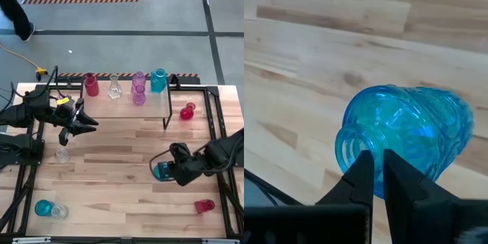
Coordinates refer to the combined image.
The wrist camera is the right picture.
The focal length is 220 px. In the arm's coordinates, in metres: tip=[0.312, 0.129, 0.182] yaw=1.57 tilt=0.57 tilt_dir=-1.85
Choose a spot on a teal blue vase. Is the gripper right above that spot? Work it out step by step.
Teal blue vase: pixel (410, 138)
Spot straight below the gripper: (392, 149)
Error right in the picture ≈ 0.008 m
Error up in the picture ≈ 0.005 m
Picture right, in the arm's axes = (cos(yaw), sin(yaw)) = (cos(1.57), sin(1.57)) = (0.001, 1.000)
Picture up, in the arm's axes = (-sin(yaw), cos(yaw)) = (-1.000, 0.001)
Move = error right × picture right + error up × picture up = 0.008 × (0.001, 1.000) + 0.005 × (-1.000, 0.001) = (-0.005, 0.008) m
Target = tip + move = (0.312, 0.129) + (-0.005, 0.008) = (0.307, 0.137) m
Length of the move = √((-0.005)² + 0.008²) = 0.009 m
Lined up (within 0.02 m)? 0.009 < 0.02, so yes
